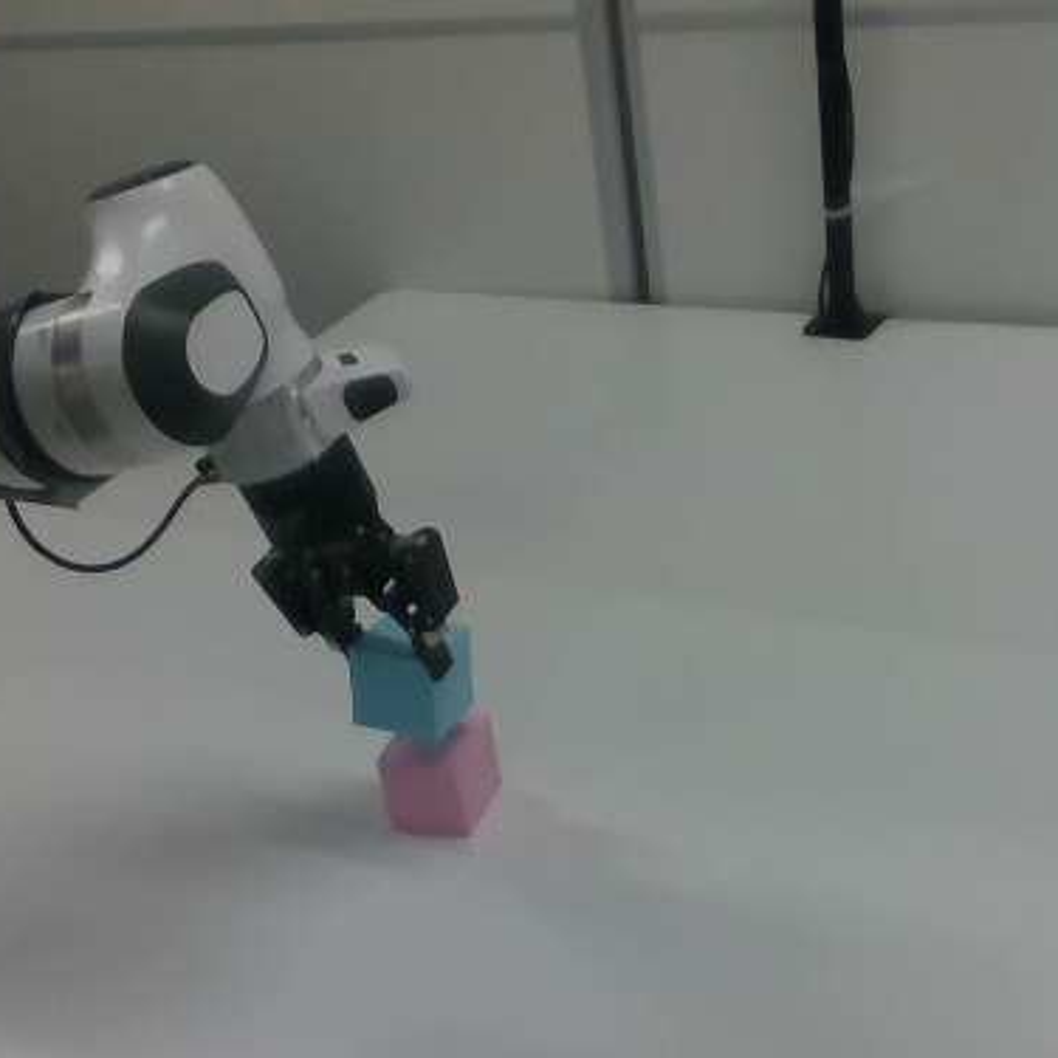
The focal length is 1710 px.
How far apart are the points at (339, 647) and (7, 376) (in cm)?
30.3
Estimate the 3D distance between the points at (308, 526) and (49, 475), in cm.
16.1
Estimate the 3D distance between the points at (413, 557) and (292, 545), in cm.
7.5
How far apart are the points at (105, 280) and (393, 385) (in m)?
0.185
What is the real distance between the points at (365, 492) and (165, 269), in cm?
19.8
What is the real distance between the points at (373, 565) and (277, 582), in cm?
8.3
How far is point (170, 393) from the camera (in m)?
0.892
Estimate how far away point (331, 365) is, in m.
1.025
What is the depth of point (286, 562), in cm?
110.5
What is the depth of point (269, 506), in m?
1.036
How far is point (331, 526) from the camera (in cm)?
104.4
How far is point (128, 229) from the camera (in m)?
0.922
